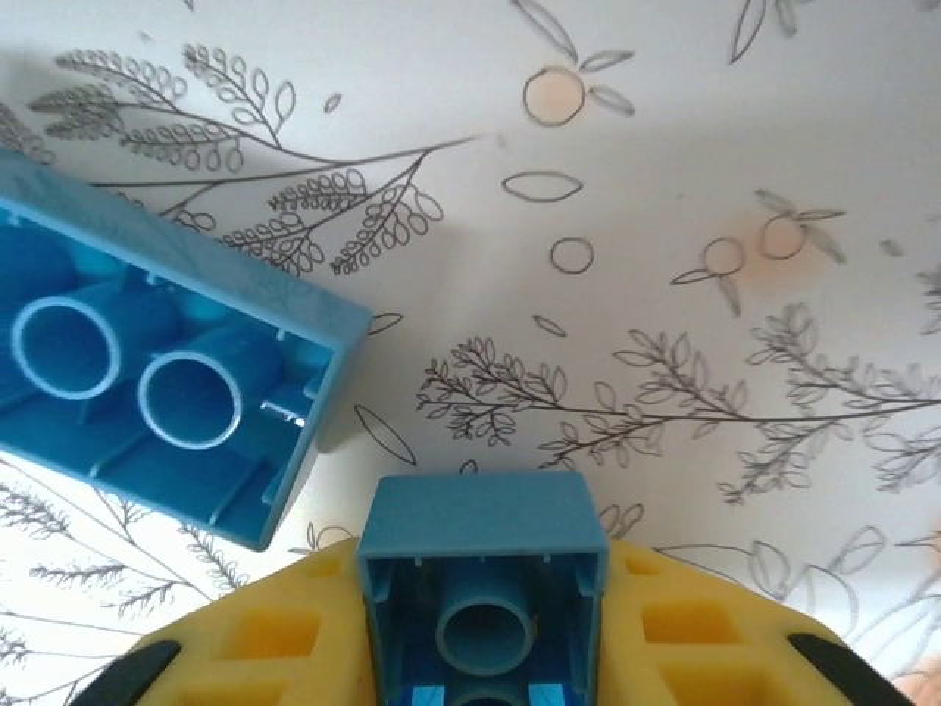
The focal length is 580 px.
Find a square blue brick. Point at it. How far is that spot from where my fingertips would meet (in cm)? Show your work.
Where the fingertips would meet: pixel (482, 571), depth ≈ 9.3 cm
Square blue brick: pixel (485, 567), depth ≈ 7.6 cm
Ahead = object depth − fingertip depth = 7.6 − 9.3 = -1.7 cm
Right of the fingertips ≈ 0.0 cm
Down from the fingertips ≈ -0.7 cm
Distance = √(ahead² + right² + down²) = √((-1.7)² + 0.0² + (-0.7)²) = 1.8 cm
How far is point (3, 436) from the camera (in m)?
0.072
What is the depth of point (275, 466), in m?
0.083
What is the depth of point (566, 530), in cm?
7.5
